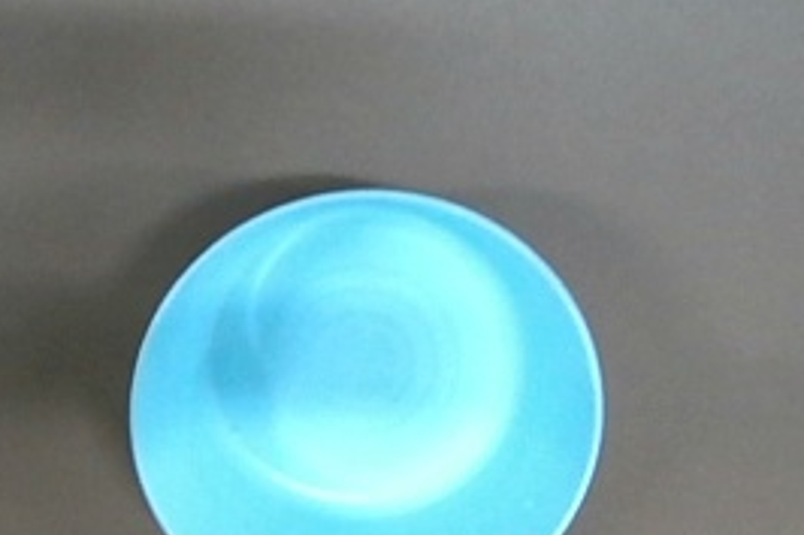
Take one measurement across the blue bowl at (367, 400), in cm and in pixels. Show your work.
Actual size: about 12.7 cm
Edge pixels: (155, 518), (574, 308)
Apparent size = sqrt((574 - 155)^2 + (518 - 308)^2) = 469 px
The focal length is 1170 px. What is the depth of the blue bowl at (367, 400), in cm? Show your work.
Depth = focal length * actual size / apparent size = 1170 * 12.7 / 469 = 31.7 cm
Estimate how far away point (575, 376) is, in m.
0.314
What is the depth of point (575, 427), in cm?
31.3
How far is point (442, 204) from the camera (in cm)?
30.9
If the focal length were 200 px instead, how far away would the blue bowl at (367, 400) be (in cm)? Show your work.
Depth = focal length * actual size / apparent size = 200 * 12.7 / 469 = 5.4 cm
